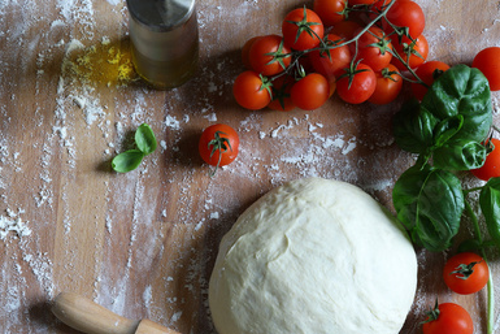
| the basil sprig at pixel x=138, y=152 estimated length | 4 cm |
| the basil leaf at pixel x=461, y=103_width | 6 cm |
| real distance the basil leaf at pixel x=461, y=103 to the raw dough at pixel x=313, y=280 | 17 cm |
